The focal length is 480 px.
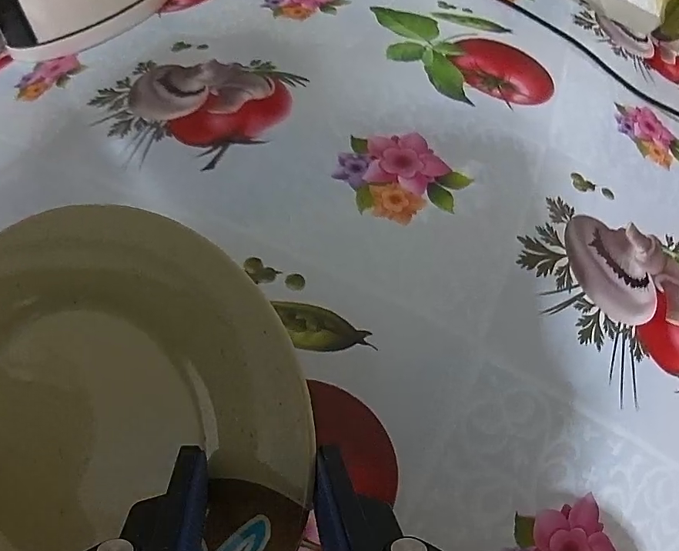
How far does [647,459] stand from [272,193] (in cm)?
19.4

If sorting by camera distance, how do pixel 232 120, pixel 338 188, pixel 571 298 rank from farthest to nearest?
pixel 232 120 > pixel 338 188 > pixel 571 298

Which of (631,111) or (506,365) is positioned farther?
(631,111)

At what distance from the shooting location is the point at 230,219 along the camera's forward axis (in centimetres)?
19.7

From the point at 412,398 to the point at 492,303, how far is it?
0.051 meters

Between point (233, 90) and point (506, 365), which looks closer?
point (506, 365)

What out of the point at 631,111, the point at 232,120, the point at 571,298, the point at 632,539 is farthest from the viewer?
the point at 631,111

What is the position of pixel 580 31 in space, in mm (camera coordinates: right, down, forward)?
(192, -190, 296)

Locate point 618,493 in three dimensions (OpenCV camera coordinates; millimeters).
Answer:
(111, 77, 145)

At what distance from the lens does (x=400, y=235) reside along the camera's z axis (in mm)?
194

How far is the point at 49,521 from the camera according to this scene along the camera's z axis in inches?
4.42

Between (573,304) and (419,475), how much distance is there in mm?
97

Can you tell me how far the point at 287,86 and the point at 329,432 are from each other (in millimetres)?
180

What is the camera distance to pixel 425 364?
0.551 ft

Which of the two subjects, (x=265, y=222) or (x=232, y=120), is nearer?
(x=265, y=222)

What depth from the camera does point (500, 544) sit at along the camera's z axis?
0.137m

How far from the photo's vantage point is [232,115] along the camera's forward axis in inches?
9.05

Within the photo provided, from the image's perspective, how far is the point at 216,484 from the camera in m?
0.113

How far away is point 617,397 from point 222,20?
312mm

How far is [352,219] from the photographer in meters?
0.198

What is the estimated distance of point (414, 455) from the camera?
0.498 ft

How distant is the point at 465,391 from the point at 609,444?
65mm

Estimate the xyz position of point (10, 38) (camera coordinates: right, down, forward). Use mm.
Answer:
(-226, -186, 253)
